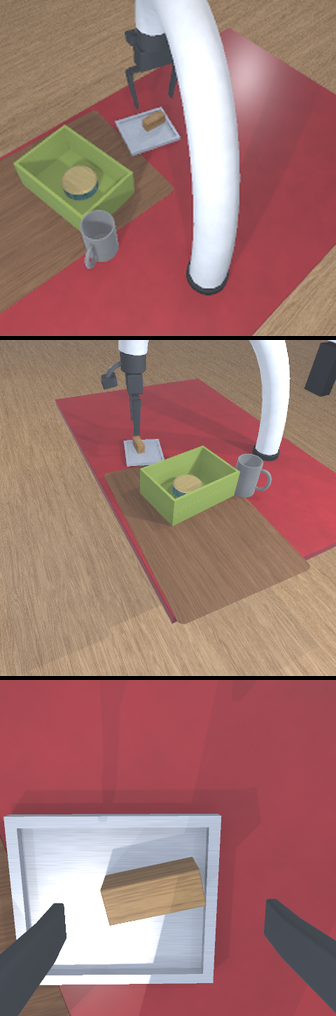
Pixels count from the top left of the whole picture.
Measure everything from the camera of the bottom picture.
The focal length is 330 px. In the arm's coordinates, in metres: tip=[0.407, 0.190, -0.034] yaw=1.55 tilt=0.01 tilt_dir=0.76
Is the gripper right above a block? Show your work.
Block: pixel (153, 891)
Going straight down, the gripper lands at: (159, 884)
Offset right in the picture ≈ -0.005 m
Offset up in the picture ≈ -0.003 m
Picture right, in the arm's axes = (cos(yaw), sin(yaw)) = (cos(1.55), sin(1.55)) = (0.021, 1.000)
Picture up, in the arm's axes = (-sin(yaw), cos(yaw)) = (-1.000, 0.021)
Move = offset right × picture right + offset up × picture up = -0.005 × (0.021, 1.000) + (-0.003) × (-1.000, 0.021) = (0.003, -0.005) m
New position = tip + move = (0.407, 0.190) + (0.003, -0.005) = (0.410, 0.185) m
Distance to move = √(0.003² + (-0.005)²) = 0.006 m
Lined up (within 0.02 m)? 0.006 < 0.02, so yes
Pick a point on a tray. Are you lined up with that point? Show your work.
Tray: pixel (77, 877)
Going straight down, the gripper lands at: (159, 884)
Offset right in the picture ≈ -0.057 m
Offset up in the picture ≈ -0.004 m
Picture right, in the arm's axes = (cos(yaw), sin(yaw)) = (cos(1.55), sin(1.55)) = (0.021, 1.000)
Picture up, in the arm's axes = (-sin(yaw), cos(yaw)) = (-1.000, 0.021)
Move = offset right × picture right + offset up × picture up = -0.057 × (0.021, 1.000) + (-0.004) × (-1.000, 0.021) = (0.003, -0.057) m
New position = tip + move = (0.407, 0.190) + (0.003, -0.057) = (0.410, 0.133) m
Distance to move = √(0.003² + (-0.057)²) = 0.057 m
Lined up (within 0.02 m)? 0.057 ≥ 0.02, so no
